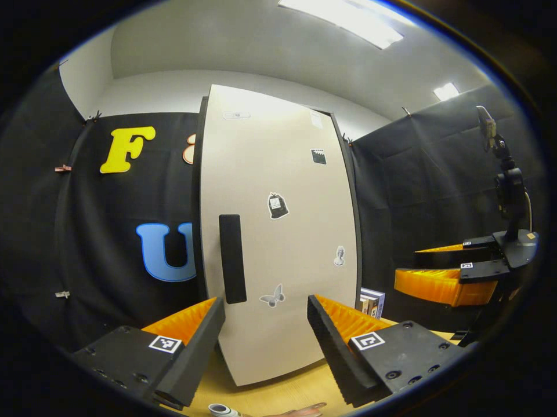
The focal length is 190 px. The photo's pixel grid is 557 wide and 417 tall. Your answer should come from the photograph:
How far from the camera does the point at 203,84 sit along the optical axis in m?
1.11

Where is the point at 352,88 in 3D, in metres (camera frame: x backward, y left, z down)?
(-1.801, -1.010, -1.773)

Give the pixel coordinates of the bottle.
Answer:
[223,410]

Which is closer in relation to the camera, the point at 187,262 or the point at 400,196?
the point at 187,262

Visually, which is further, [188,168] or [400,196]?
[400,196]

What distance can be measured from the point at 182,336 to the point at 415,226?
1230 mm

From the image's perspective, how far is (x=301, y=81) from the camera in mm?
1805

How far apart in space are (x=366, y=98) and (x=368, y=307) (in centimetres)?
274.3

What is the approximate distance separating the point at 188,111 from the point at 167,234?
965mm

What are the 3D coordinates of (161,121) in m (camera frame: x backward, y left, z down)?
(-0.787, 0.645, -0.566)

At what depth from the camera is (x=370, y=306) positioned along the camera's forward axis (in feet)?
1.79

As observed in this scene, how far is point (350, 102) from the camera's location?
2050mm

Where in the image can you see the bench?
[287,391]

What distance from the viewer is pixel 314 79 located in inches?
68.54

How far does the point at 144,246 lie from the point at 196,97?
121.4 cm

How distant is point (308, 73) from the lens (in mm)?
1631

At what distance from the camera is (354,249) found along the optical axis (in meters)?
0.41

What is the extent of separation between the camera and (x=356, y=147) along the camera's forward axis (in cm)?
130.1

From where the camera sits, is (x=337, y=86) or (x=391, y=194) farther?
(x=337, y=86)
